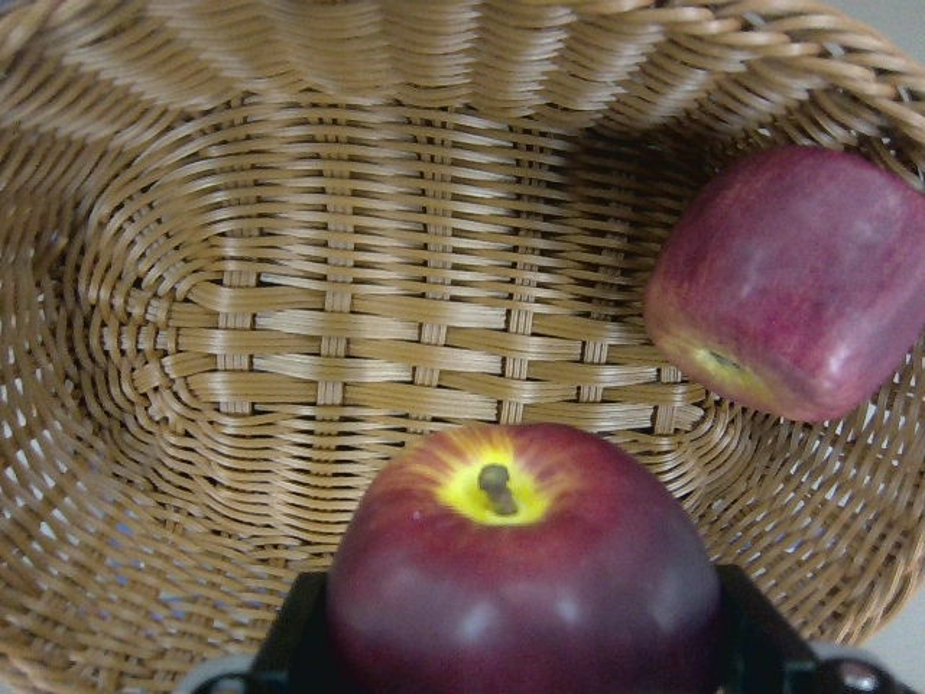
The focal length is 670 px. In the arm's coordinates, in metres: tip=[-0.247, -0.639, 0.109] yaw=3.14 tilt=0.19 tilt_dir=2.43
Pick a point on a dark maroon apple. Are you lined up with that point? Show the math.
Dark maroon apple: pixel (521, 571)
Going straight down, the gripper lands at: (462, 446)
Error right in the picture ≈ -0.006 m, after correcting for the viewing angle (in raw pixels, the point is right of the landing spot)
Error up in the picture ≈ 0.026 m, after correcting for the viewing angle (in raw pixels, the point is below the landing spot)
Picture right, in the arm's axes = (cos(yaw), sin(yaw)) = (cos(3.14), sin(3.14)) = (-1.000, 0.002)
Picture up, in the arm's axes = (-sin(yaw), cos(yaw)) = (-0.002, -1.000)
Move = error right × picture right + error up × picture up = -0.006 × (-1.000, 0.002) + 0.026 × (-0.002, -1.000) = (0.006, -0.026) m
Goal = tip + move = (-0.247, -0.639) + (0.006, -0.026) = (-0.241, -0.665) m
Distance to move = √(0.006² + (-0.026)²) = 0.027 m
Lined up (within 0.02 m)? 0.027 ≥ 0.02, so no
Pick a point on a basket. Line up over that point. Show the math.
Basket: pixel (291, 333)
Going straight down, the gripper lands at: (462, 446)
Error right in the picture ≈ -0.059 m
Error up in the picture ≈ 0.048 m
Picture right, in the arm's axes = (cos(yaw), sin(yaw)) = (cos(3.14), sin(3.14)) = (-1.000, 0.002)
Picture up, in the arm's axes = (-sin(yaw), cos(yaw)) = (-0.002, -1.000)
Move = error right × picture right + error up × picture up = -0.059 × (-1.000, 0.002) + 0.048 × (-0.002, -1.000) = (0.059, -0.048) m
Goal = tip + move = (-0.247, -0.639) + (0.059, -0.048) = (-0.188, -0.687) m
Distance to move = √(0.059² + (-0.048)²) = 0.076 m
Lined up before moving (within 0.02 m)? 0.076 ≥ 0.02, so no
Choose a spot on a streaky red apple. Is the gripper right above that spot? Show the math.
Streaky red apple: pixel (794, 282)
Going straight down, the gripper lands at: (462, 446)
Error right in the picture ≈ 0.084 m
Error up in the picture ≈ 0.067 m
Picture right, in the arm's axes = (cos(yaw), sin(yaw)) = (cos(3.14), sin(3.14)) = (-1.000, 0.002)
Picture up, in the arm's axes = (-sin(yaw), cos(yaw)) = (-0.002, -1.000)
Move = error right × picture right + error up × picture up = 0.084 × (-1.000, 0.002) + 0.067 × (-0.002, -1.000) = (-0.084, -0.067) m
Goal = tip + move = (-0.247, -0.639) + (-0.084, -0.067) = (-0.331, -0.706) m
Distance to move = √((-0.084)² + (-0.067)²) = 0.107 m
Lined up (within 0.02 m)? 0.107 ≥ 0.02, so no
